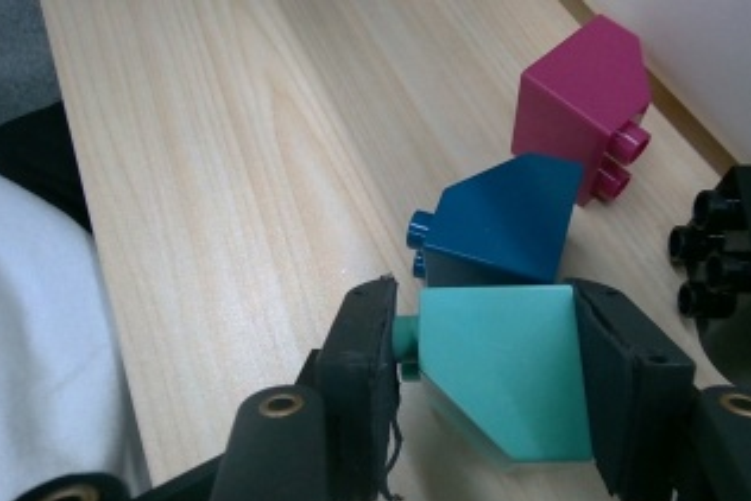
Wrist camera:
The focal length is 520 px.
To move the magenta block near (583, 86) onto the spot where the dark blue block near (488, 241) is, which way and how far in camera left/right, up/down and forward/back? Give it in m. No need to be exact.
0.03 m left; 0.04 m down; 0.02 m back
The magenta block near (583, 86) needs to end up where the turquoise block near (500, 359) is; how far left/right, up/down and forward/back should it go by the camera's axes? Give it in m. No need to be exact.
0.03 m left; 0.06 m down; 0.05 m back
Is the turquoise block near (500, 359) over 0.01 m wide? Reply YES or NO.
YES
